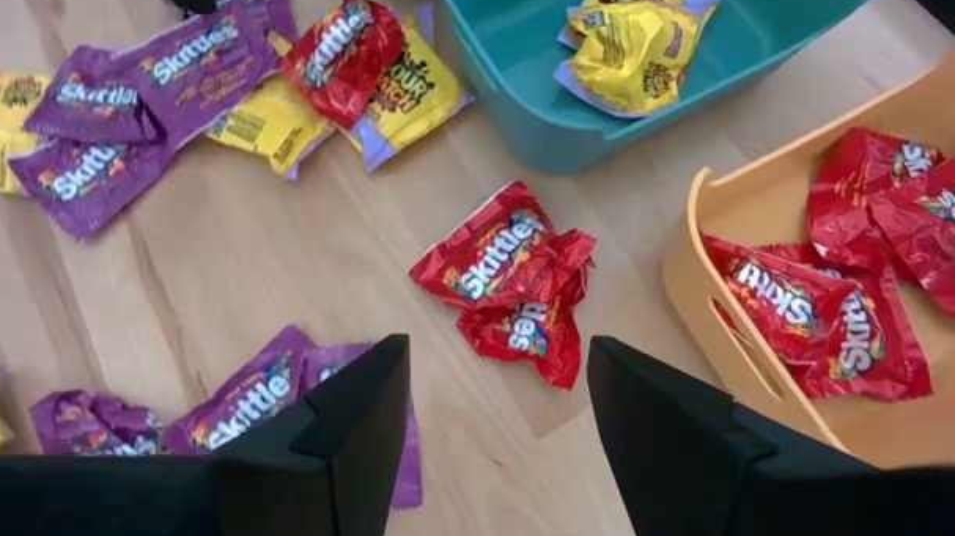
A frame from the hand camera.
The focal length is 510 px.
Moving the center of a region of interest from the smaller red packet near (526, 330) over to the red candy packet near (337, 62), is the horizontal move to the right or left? left
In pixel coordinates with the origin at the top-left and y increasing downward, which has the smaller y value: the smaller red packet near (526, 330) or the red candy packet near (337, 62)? the red candy packet
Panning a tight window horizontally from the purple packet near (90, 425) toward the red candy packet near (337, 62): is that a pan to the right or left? right
